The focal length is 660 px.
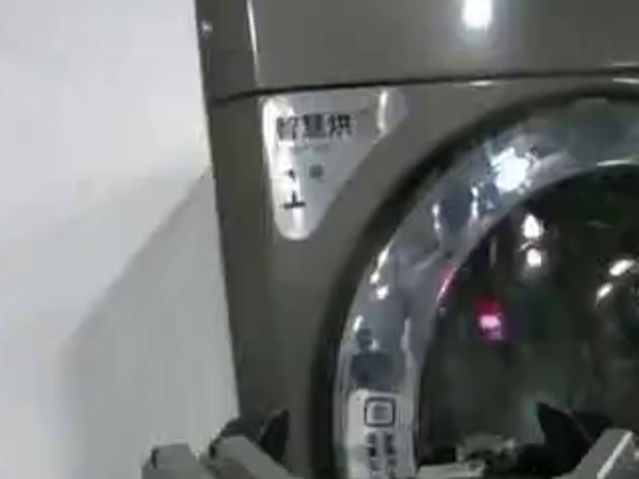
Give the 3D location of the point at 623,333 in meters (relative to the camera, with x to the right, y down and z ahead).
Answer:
(0.310, 0.096, 0.640)

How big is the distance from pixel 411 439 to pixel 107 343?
0.96 metres

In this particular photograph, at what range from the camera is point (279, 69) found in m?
0.61

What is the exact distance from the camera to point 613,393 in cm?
63.3

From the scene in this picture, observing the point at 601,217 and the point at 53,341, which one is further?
the point at 53,341

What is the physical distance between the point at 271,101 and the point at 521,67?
0.24 m

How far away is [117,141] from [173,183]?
0.14 metres

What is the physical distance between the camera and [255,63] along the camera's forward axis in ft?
2.01

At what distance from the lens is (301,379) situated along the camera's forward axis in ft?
1.94

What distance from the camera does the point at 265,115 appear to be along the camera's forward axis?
60.8cm

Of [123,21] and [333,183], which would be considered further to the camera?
[123,21]

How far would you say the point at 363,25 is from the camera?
0.61 meters

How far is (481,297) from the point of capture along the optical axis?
0.63 m

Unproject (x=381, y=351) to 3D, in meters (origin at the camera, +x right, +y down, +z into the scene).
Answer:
(0.056, 0.099, 0.579)

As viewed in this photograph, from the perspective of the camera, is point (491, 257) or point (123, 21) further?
point (123, 21)

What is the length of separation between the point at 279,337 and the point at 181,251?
87.1cm

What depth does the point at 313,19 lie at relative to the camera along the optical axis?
24.21 inches

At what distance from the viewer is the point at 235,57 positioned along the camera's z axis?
62.3 centimetres

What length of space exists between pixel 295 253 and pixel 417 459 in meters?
0.21

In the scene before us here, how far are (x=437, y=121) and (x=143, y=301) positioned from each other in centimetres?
95.0

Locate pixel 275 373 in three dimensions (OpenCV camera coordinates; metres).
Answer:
(-0.038, 0.121, 0.596)
